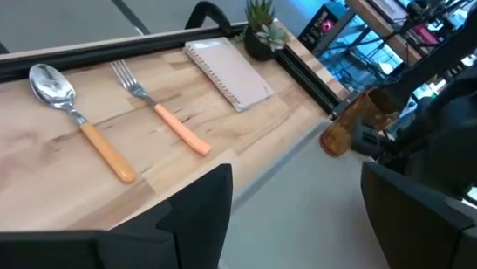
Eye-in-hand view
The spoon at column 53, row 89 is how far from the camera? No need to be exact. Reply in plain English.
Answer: Maybe 363 millimetres.
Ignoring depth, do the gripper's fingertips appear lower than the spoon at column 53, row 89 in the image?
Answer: Yes.
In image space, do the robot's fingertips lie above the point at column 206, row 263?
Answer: Yes.
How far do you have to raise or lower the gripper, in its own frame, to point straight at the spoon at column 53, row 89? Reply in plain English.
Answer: You'd move 24 millimetres down.
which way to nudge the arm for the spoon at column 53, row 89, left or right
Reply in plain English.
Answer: Hmm, left.
